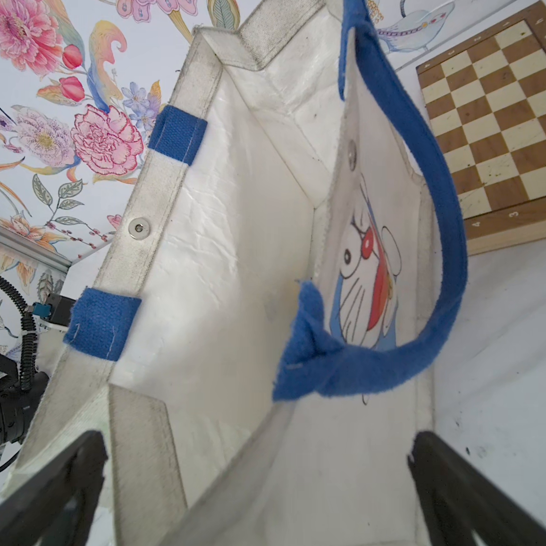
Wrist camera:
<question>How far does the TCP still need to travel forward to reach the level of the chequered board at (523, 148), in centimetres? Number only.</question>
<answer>22.9</answer>
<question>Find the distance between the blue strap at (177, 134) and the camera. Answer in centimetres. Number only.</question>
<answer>24.6</answer>
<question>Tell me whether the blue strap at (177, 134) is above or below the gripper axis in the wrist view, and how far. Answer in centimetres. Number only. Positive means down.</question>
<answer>-6.7</answer>
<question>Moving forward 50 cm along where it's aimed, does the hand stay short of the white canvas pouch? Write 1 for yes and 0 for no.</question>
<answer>0</answer>
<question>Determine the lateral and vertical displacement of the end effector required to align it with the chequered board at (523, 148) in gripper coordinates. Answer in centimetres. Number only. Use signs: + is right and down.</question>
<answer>(22.9, -5.5)</answer>
